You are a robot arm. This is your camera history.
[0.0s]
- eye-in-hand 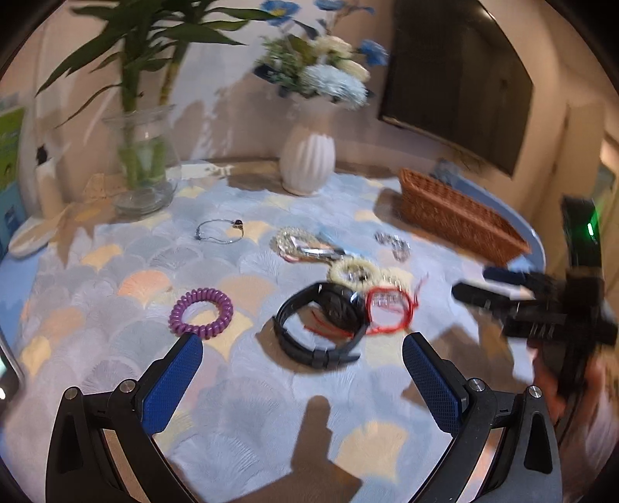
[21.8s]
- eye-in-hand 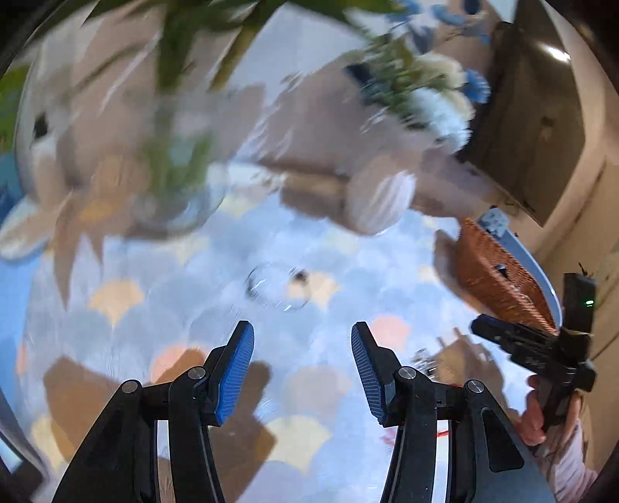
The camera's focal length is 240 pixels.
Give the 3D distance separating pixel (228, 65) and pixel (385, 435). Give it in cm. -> about 34.4 centimeters
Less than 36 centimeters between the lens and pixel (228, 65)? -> yes
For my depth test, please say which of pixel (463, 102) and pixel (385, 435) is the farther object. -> pixel (463, 102)
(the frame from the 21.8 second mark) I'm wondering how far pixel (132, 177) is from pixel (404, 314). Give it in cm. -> about 38.7 centimeters
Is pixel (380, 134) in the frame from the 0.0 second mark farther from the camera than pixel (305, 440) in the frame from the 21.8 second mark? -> yes
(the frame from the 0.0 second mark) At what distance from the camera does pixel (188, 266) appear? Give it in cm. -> about 22.6 centimeters
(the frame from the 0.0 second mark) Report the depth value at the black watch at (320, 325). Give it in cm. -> about 19.8 centimeters
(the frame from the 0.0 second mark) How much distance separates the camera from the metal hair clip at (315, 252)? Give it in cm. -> about 27.2 centimeters
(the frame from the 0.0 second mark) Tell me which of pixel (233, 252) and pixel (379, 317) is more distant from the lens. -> pixel (233, 252)
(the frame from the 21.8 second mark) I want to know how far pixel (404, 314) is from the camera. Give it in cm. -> about 25.4 centimeters
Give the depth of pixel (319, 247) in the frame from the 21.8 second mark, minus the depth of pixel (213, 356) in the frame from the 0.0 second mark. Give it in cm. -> 13.2 centimeters
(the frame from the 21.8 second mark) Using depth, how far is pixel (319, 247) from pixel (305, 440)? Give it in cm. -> about 21.2 centimeters
